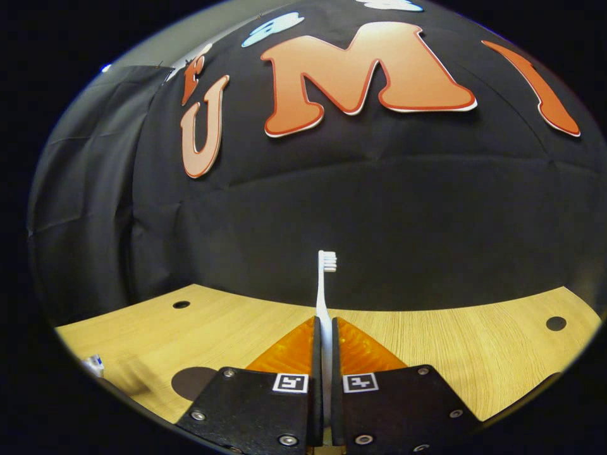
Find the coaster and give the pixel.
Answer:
(195, 382)

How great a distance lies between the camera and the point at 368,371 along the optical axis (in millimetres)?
68

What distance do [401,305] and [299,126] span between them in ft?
1.32

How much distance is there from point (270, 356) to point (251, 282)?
1.295ft

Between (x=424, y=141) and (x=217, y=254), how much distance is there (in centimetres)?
52.8

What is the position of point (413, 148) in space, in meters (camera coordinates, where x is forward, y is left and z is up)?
(0.236, -0.152, 0.129)

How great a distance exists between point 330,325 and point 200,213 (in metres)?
0.50

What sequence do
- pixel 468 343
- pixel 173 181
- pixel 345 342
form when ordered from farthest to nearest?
pixel 173 181 > pixel 468 343 > pixel 345 342

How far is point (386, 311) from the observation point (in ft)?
1.08

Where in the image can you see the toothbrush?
[321, 297]

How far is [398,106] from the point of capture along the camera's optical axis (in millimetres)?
221

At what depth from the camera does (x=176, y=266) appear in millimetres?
562

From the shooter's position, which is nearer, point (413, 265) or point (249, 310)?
point (413, 265)

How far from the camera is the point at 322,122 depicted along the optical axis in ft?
0.94

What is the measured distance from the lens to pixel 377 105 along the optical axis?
9.37 inches

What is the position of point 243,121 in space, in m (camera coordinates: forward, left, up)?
(0.359, 0.131, 0.254)

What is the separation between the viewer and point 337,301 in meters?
0.37

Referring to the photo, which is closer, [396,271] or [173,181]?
[396,271]

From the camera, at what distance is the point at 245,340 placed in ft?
0.93
